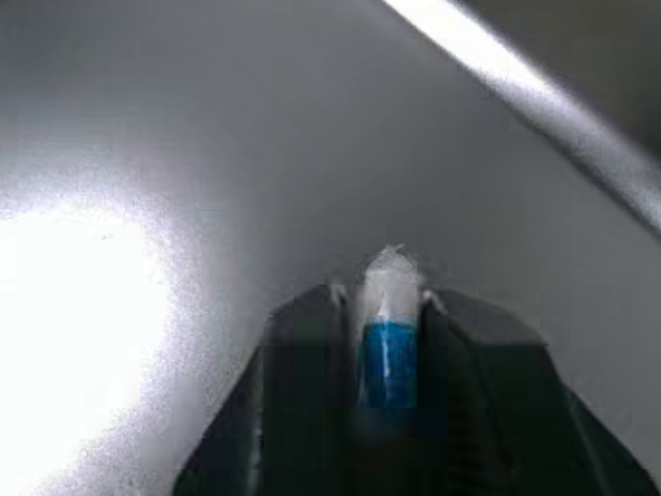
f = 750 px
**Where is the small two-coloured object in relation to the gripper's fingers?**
Between them

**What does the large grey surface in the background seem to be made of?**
It looks like smooth, shiny metal.

**How far is the point at [571, 72] from where the picture was taken in inches?**
5.0

**is the blue-white capsule at [389, 354] more distant from the lens than the point at [364, 154]**
No.

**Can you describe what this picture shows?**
A dark gripper holds a small blue and white object between its fingers, over a shiny grey surface with a bright glare on the left.

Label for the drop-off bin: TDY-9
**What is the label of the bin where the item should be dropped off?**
The drop-off bin's label is TDY-9.

